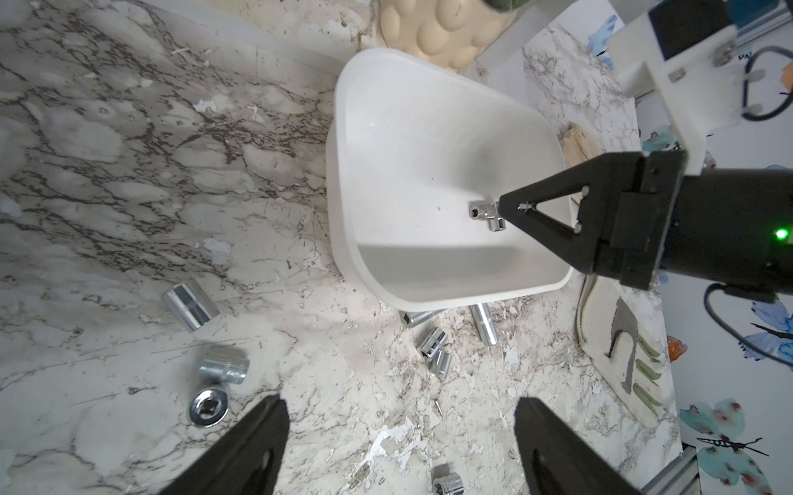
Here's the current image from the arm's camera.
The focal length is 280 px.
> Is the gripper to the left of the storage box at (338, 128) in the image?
nope
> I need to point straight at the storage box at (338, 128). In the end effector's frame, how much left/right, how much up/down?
3.5 centimetres to the left; 7.6 centimetres up
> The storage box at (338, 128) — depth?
about 15.8 centimetres
